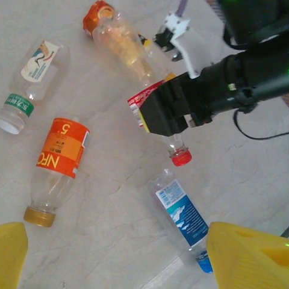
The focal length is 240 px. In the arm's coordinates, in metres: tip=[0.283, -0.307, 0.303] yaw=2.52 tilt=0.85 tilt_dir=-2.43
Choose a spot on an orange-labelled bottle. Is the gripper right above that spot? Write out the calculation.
Orange-labelled bottle: at (60, 159)
Where the gripper would land: (67, 236)
Error right in the picture: about -0.019 m
Error up in the picture: about 0.096 m
Picture right, in the arm's axes = (cos(yaw), sin(yaw)) = (cos(2.52), sin(2.52)) = (-0.813, 0.582)
Picture up, in the arm's axes = (-sin(yaw), cos(yaw)) = (-0.582, -0.813)
Move = error right * picture right + error up * picture up = -0.019 * (-0.813, 0.582) + 0.096 * (-0.582, -0.813) = (-0.040, -0.089) m
New position = tip + move = (0.283, -0.307) + (-0.040, -0.089) = (0.243, -0.396) m
Distance to move = sqrt((-0.040)^2 + (-0.089)^2) = 0.098 m
Lined up (within 0.02 m)? 0.098 >= 0.02, so no
